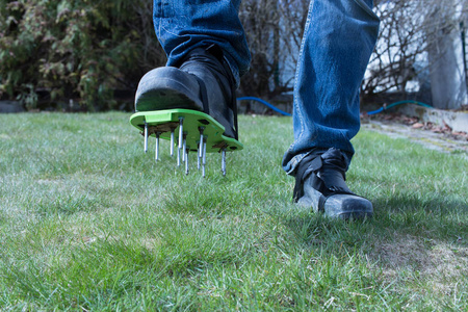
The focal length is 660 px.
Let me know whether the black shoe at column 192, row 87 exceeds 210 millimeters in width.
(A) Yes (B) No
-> (B)
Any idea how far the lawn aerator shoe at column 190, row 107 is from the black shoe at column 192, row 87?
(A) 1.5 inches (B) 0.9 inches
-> (A)
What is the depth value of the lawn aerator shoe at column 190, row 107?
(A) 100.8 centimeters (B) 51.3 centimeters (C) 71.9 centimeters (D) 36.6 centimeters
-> (A)
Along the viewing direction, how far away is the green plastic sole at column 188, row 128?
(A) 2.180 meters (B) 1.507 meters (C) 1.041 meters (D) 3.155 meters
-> (C)
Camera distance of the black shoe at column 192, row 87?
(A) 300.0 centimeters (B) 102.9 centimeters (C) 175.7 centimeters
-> (B)
